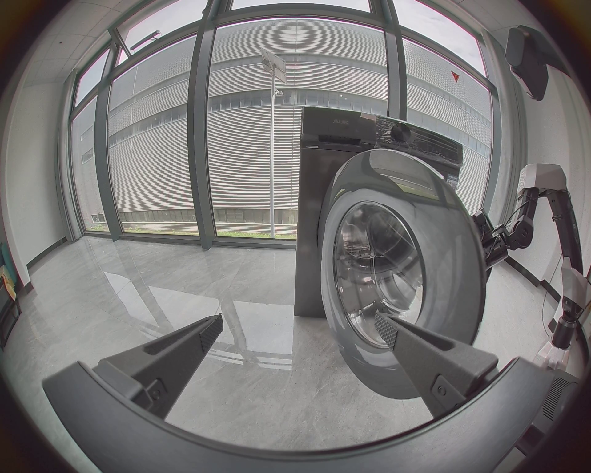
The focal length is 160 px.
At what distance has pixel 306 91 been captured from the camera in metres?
0.898

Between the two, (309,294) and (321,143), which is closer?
(321,143)

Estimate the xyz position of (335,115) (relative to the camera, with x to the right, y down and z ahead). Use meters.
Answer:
(0.112, -0.337, 0.375)

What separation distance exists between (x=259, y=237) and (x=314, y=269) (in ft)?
3.053

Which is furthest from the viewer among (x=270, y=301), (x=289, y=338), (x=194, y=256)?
(x=194, y=256)

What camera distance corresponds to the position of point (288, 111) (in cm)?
97.5

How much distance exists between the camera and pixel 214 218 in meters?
1.357

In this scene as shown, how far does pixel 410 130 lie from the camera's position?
1.200 feet

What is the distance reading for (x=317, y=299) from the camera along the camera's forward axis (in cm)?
66.1

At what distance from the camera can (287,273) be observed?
1059mm

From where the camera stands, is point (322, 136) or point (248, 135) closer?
point (322, 136)

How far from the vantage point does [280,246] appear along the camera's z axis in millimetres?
1355

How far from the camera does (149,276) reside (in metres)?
0.907

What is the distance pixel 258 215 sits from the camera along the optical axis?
133.3 centimetres

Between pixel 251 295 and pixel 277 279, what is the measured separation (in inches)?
8.17

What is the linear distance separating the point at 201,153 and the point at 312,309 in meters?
1.308

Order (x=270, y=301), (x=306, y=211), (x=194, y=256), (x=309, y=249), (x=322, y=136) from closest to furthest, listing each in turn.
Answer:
(x=322, y=136)
(x=306, y=211)
(x=309, y=249)
(x=270, y=301)
(x=194, y=256)

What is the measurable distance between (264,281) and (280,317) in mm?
296

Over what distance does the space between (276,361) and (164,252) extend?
1.365 metres

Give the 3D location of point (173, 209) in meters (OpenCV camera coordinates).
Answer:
(-1.178, -0.260, 1.314)

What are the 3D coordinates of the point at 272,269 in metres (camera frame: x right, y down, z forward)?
(-0.158, 0.231, 1.095)

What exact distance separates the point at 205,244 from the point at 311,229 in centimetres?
113.0
